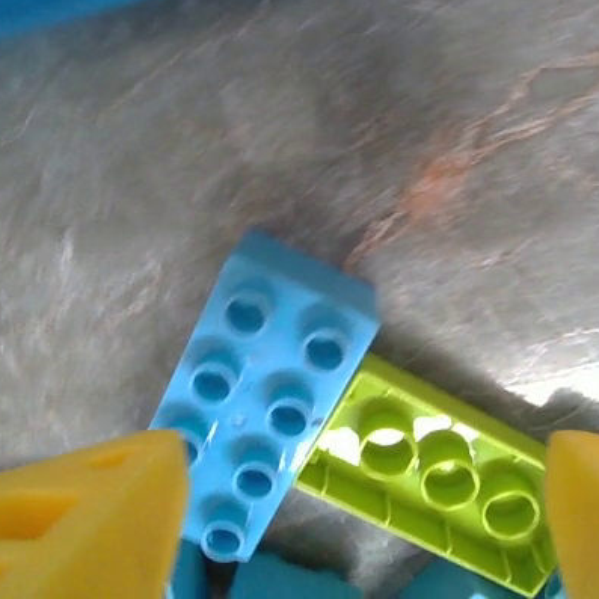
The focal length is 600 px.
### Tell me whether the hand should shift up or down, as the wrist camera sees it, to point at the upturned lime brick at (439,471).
Down.

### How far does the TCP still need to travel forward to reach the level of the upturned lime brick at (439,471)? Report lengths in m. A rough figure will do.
0.03 m.

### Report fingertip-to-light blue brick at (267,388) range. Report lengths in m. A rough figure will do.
0.03 m.

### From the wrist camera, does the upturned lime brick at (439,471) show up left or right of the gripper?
Right.

